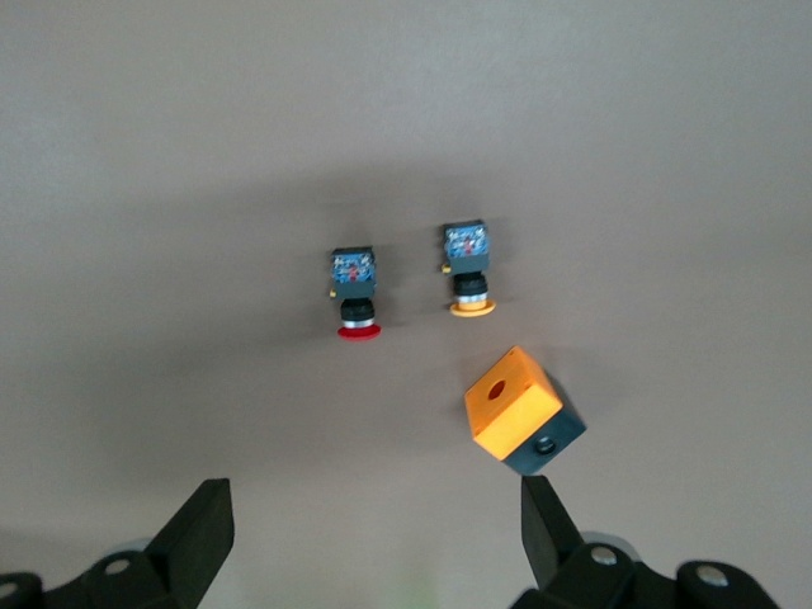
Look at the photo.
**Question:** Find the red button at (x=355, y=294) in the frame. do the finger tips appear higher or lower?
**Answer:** lower

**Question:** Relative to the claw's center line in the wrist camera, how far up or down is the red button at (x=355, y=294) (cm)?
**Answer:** 4.0 centimetres up

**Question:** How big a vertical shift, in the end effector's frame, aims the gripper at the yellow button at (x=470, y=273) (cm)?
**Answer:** 5.8 centimetres up

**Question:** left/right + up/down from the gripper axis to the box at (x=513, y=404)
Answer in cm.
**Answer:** 9.7 centimetres to the right, 4.6 centimetres down

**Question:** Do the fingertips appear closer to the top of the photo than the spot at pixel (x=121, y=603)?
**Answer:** yes

